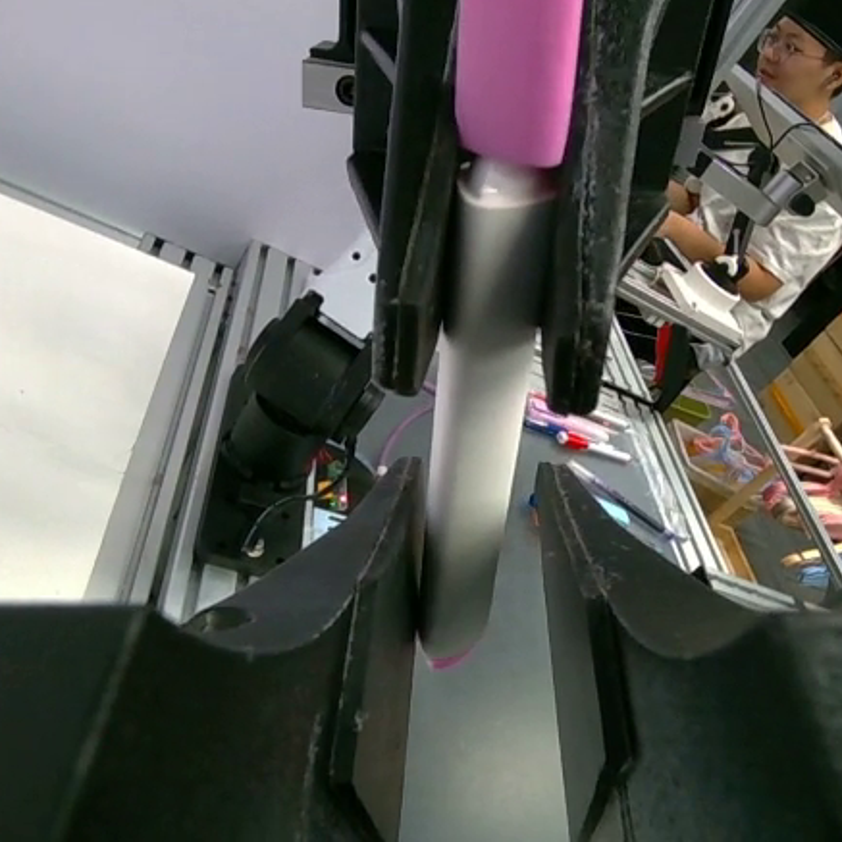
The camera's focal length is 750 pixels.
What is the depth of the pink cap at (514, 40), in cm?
7.4
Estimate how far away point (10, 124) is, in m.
0.676
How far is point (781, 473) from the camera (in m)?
2.134
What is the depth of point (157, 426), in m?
0.548
